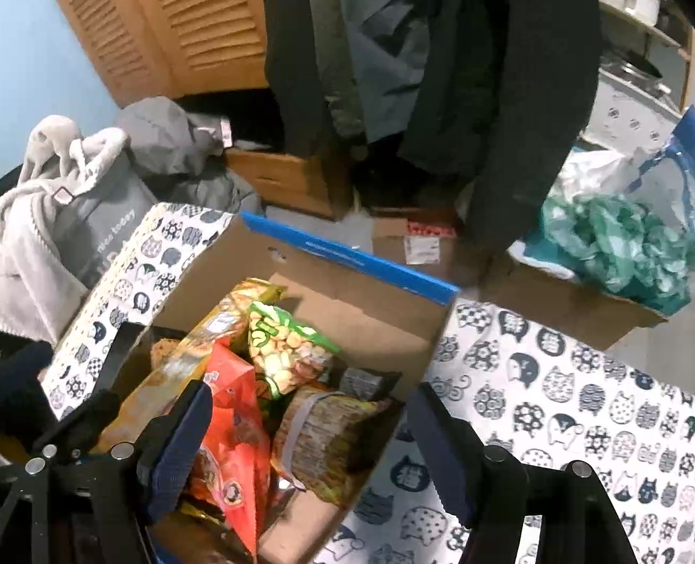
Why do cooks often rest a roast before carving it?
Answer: To keep it juicy
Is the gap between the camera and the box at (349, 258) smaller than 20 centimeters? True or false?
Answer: false
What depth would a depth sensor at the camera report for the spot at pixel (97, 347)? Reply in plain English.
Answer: The distance between the lens and the spot at pixel (97, 347) is 38.2 centimeters.
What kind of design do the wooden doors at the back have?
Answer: Horizontal louvred slats
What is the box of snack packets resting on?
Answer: A cat-patterned cloth
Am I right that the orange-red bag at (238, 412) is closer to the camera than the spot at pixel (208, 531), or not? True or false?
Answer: true
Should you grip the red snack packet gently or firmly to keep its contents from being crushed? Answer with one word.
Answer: Gently
